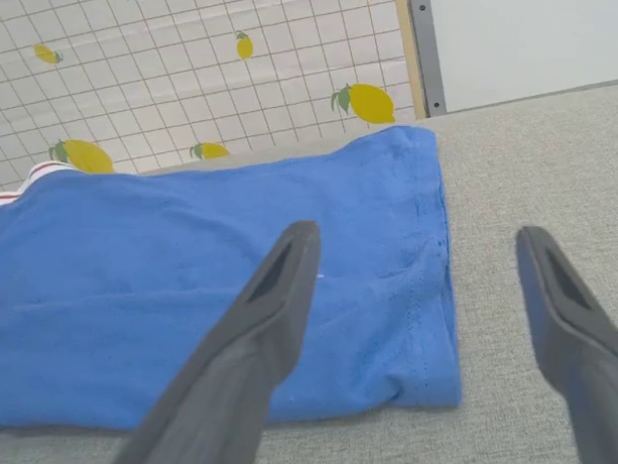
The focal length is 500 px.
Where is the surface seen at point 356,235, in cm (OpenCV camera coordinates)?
(3.1, 0.2, 31.8)

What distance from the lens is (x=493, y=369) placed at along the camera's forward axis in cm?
21.6

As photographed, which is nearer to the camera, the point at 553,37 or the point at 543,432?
the point at 543,432

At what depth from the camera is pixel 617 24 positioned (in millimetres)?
940

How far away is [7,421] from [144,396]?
0.07 meters

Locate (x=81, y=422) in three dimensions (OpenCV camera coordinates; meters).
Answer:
(-0.105, 0.088, 0.262)

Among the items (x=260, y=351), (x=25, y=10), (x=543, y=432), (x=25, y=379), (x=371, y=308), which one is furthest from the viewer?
(x=25, y=10)

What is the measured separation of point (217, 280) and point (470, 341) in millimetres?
159

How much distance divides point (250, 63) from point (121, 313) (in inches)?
28.62

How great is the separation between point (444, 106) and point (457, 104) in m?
0.06

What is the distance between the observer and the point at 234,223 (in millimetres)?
365

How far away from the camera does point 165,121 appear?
1.04 metres

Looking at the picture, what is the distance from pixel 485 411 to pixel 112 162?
3.415ft

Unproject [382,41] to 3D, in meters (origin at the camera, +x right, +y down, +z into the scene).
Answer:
(0.135, -0.350, 0.889)

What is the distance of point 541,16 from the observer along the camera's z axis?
3.125 feet

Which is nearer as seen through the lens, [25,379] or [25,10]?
[25,379]

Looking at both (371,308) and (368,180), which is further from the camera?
(368,180)

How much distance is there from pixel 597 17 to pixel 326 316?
1.03 m

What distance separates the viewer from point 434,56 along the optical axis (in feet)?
3.23

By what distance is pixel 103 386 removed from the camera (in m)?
0.27

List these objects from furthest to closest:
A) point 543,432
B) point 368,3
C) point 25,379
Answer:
point 368,3 → point 25,379 → point 543,432

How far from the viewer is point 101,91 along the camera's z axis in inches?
39.88

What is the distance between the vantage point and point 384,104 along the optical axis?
95.7 cm
